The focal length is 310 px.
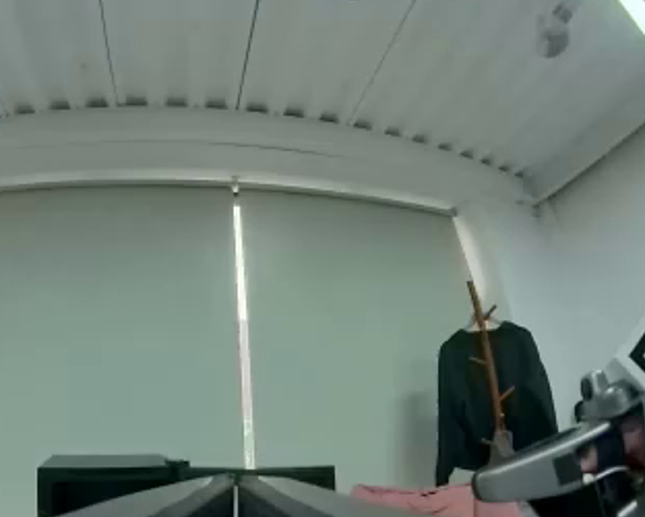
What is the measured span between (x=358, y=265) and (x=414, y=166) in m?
0.963

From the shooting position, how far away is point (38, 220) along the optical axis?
4.770 feet

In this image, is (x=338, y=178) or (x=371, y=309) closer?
(x=371, y=309)

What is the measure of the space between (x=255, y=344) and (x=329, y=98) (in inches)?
65.98

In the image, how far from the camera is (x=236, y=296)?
67.44 inches

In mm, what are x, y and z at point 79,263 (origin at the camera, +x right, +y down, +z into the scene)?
(-1365, -21, 1438)

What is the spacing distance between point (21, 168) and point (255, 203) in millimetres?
1625

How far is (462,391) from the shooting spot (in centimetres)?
150.2

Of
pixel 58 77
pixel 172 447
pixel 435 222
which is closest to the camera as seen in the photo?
pixel 172 447

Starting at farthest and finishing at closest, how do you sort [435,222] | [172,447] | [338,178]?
[435,222]
[338,178]
[172,447]

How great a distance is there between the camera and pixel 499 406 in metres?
1.427

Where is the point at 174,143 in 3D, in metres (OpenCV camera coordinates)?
(-0.901, -0.776, 1.841)

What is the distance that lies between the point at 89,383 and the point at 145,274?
68.7 centimetres

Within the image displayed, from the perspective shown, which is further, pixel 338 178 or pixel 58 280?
pixel 338 178

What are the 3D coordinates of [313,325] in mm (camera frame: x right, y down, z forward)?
(-46, 388, 1809)

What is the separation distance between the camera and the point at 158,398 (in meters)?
1.280

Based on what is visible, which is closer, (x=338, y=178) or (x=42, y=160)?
(x=42, y=160)

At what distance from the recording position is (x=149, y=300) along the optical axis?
1.504m

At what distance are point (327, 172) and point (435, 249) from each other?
1.022m

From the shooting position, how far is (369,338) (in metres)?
1.923

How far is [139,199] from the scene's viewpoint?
5.862 feet

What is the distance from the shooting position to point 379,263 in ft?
7.345

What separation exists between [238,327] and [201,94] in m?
1.499
